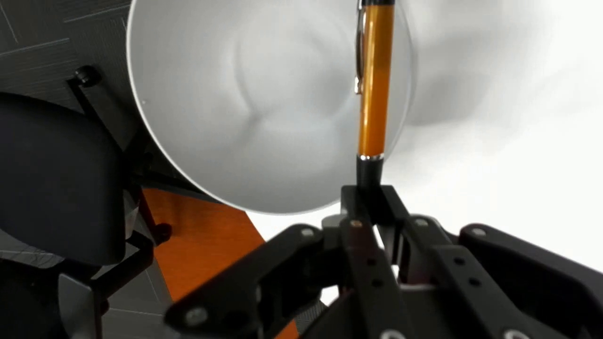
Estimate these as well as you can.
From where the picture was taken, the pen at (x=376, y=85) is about 142 millimetres away.
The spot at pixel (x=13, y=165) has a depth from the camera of 874 millimetres.
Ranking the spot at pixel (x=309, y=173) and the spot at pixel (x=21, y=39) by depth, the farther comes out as the spot at pixel (x=21, y=39).
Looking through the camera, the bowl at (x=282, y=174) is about 258 millimetres away.
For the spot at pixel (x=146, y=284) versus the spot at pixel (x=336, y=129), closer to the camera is the spot at pixel (x=336, y=129).
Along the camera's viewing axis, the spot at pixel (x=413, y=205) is 273 millimetres out.
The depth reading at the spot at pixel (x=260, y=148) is 272 millimetres.
